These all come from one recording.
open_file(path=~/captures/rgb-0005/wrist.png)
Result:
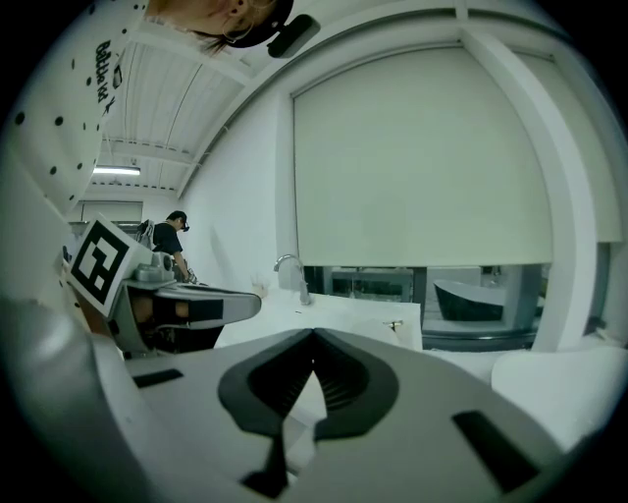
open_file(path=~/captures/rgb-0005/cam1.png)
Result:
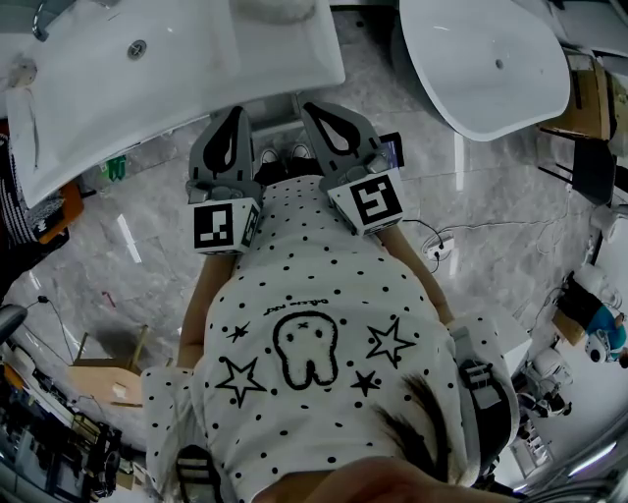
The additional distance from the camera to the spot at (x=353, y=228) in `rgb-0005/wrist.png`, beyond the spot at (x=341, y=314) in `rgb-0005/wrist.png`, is 0.22 meters.
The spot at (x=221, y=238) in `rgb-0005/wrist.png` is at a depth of 1.37 meters.
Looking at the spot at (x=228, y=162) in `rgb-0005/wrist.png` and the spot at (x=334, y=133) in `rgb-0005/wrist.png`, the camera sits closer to the spot at (x=334, y=133) in `rgb-0005/wrist.png`.
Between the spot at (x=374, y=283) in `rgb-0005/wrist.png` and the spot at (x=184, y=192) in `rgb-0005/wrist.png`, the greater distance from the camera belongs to the spot at (x=184, y=192) in `rgb-0005/wrist.png`.
